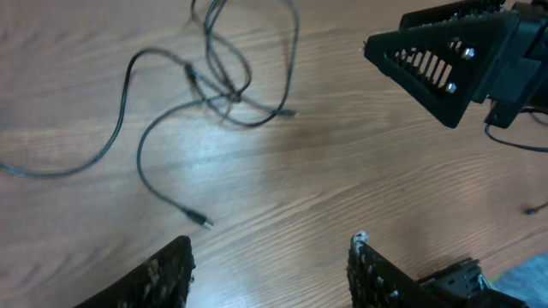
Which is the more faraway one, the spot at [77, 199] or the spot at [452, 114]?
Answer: spot at [77, 199]
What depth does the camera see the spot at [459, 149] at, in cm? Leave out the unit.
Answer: 59
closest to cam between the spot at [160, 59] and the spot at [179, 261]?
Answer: spot at [179, 261]
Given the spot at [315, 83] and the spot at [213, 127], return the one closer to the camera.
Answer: spot at [213, 127]
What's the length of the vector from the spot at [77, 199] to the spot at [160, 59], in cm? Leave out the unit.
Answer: 22
